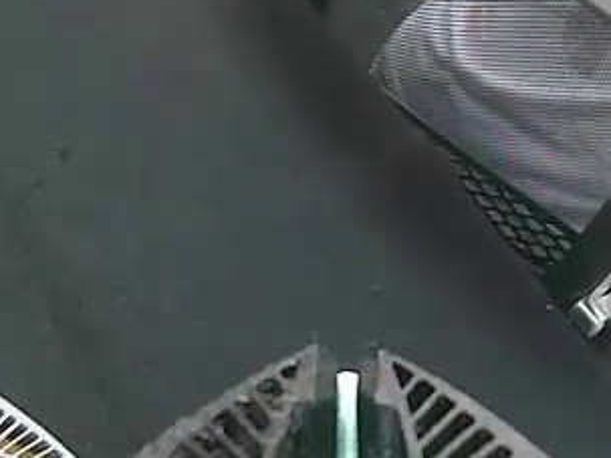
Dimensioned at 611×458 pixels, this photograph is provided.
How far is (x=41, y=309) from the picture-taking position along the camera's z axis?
0.47 m

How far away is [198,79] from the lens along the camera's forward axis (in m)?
0.61

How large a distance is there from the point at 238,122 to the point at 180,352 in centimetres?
17.9

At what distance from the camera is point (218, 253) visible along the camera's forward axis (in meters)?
0.53

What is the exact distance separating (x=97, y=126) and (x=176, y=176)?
0.05 m

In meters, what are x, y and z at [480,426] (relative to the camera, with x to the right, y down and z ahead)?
(0.021, 0.024, 0.109)

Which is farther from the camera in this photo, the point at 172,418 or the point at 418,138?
the point at 418,138

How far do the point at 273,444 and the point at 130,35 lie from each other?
1.770 ft

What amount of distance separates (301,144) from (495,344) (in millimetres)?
182

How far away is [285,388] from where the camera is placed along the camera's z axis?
12.1cm

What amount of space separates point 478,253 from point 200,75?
0.22 metres

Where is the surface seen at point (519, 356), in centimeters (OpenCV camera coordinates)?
(13.2, 7.9, 55.8)

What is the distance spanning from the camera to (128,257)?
1.664 ft

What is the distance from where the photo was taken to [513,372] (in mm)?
548

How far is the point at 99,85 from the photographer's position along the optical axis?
0.58 meters

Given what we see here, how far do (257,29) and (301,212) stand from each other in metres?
0.17

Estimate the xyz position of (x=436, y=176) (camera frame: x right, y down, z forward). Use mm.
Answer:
(92, -37, 636)

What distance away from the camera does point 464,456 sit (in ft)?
0.34

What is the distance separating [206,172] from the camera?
56.5 centimetres
